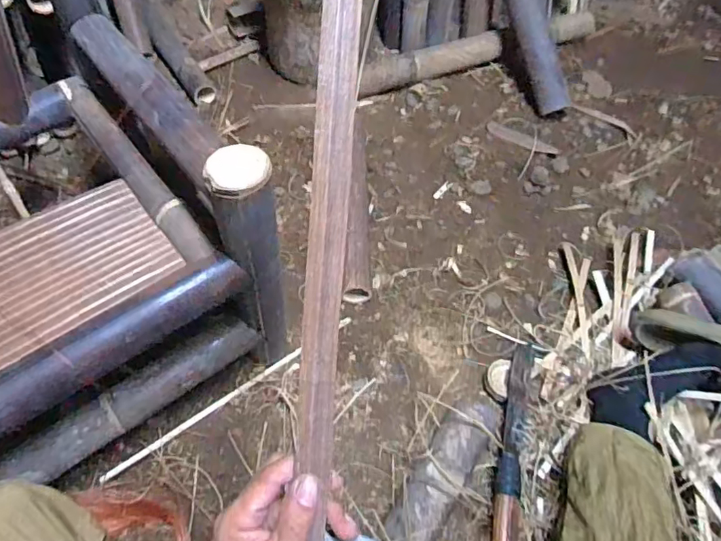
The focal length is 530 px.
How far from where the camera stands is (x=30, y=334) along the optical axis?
24.10 inches

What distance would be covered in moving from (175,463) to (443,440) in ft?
1.371

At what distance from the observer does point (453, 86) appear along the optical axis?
4.473 ft

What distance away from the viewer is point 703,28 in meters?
1.541

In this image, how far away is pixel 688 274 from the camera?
3.118 feet

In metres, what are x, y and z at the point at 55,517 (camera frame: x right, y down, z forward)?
(-0.299, 0.241, 0.515)

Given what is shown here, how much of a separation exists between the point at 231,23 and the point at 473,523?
4.327 feet

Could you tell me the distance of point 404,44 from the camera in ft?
4.569

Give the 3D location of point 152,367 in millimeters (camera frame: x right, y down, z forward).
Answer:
(-302, 140, 759)

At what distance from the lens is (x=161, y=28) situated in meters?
1.386

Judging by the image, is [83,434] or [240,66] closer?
[83,434]

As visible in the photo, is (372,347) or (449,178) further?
(449,178)

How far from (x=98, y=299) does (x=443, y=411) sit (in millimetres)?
559

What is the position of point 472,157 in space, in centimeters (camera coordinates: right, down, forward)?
(25.8, -26.4, 124.2)

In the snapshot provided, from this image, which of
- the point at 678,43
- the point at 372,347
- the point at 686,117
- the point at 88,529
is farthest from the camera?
the point at 678,43

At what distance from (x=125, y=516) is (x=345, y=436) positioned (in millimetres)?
349

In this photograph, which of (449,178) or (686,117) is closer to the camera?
(449,178)

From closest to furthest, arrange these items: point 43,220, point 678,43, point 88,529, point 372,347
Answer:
point 88,529, point 43,220, point 372,347, point 678,43

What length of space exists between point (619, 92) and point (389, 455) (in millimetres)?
1097

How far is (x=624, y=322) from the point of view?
38.74 inches

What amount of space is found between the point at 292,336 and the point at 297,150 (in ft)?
1.637

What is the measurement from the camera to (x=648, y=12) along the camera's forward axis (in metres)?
1.618

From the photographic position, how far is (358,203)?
1.102 m
